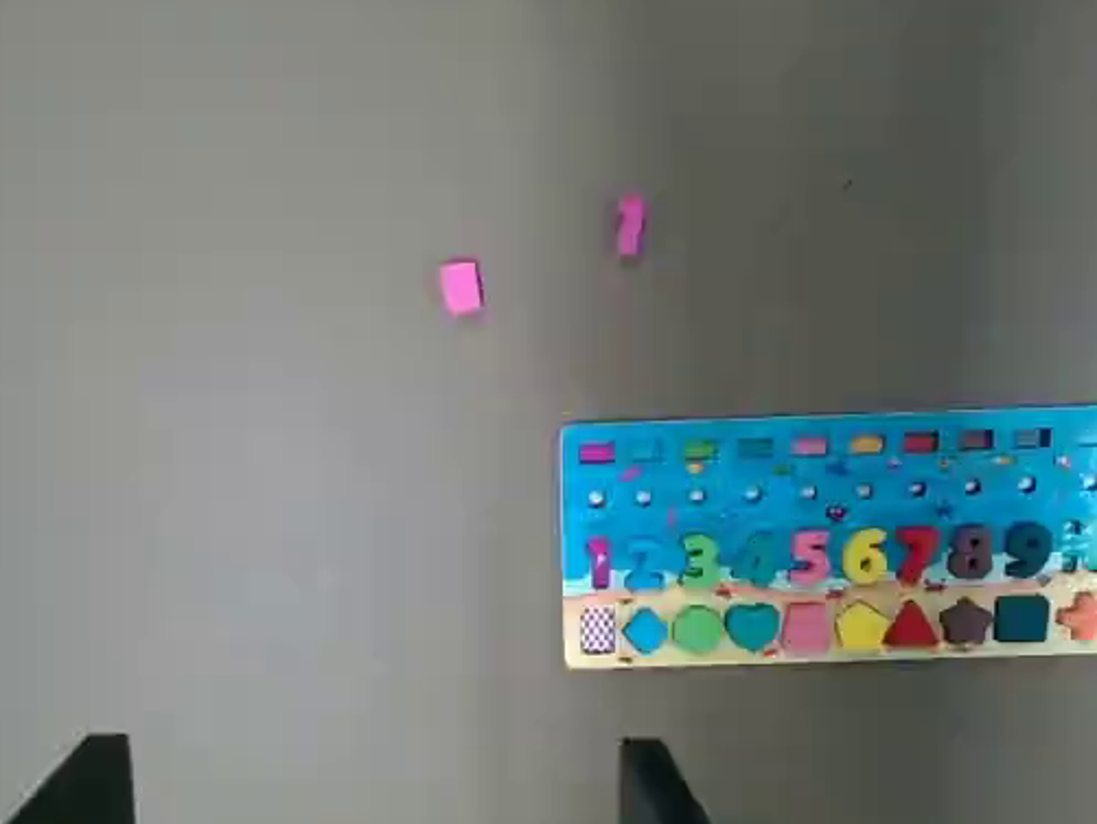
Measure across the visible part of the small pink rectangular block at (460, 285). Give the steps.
Actual span ≈ 3.6 cm
Endpoints: (458, 259), (464, 314)
Span in the image = √((464 − 458)² + (314 − 259)²) = 55 px
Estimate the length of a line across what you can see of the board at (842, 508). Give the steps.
Actual span ≈ 17.7 cm
Endpoints: (839, 416), (847, 661)
Span in the image = √((847 − 839)² + (661 − 416)²) = 245 px
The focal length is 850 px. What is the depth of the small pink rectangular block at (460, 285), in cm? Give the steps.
Distance = focal length × actual span / span in the image = 850 × 3.6 / 55 = 55.6 cm
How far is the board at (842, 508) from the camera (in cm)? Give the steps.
Distance = focal length × actual span / span in the image = 850 × 17.7 / 245 = 61.4 cm
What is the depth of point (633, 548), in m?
0.60
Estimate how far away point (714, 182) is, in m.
0.56
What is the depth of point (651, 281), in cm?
57.3
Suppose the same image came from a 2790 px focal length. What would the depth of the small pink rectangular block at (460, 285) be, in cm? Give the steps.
Distance = focal length × actual span / span in the image = 2790 × 3.6 / 55 = 182.6 cm
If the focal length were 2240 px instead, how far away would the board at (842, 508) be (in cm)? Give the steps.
Distance = focal length × actual span / span in the image = 2240 × 17.7 / 245 = 161.8 cm
